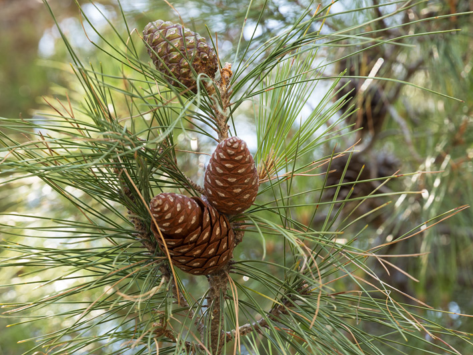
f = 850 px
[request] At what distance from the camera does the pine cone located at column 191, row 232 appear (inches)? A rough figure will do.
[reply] 23
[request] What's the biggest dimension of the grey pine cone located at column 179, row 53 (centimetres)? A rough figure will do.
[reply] 6
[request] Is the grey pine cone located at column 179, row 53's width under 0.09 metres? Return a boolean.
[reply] True
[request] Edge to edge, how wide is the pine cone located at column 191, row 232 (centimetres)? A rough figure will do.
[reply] 5
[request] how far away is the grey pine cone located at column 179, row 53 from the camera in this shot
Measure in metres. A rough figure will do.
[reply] 0.63
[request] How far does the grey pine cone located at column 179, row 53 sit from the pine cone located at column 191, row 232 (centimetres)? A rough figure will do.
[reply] 14
